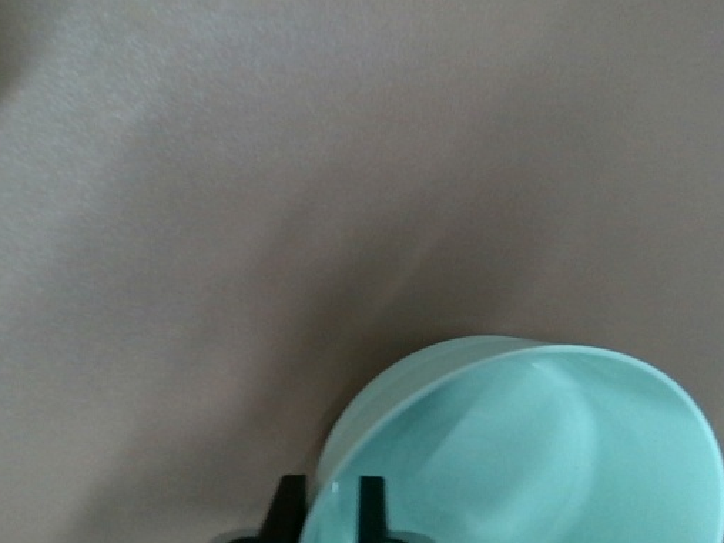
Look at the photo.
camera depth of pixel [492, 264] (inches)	6.4
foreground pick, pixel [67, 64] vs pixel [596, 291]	pixel [67, 64]
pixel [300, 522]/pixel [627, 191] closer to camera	pixel [300, 522]
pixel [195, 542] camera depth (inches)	6.4
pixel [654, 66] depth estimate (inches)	6.2
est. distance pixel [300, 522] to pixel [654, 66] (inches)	6.3
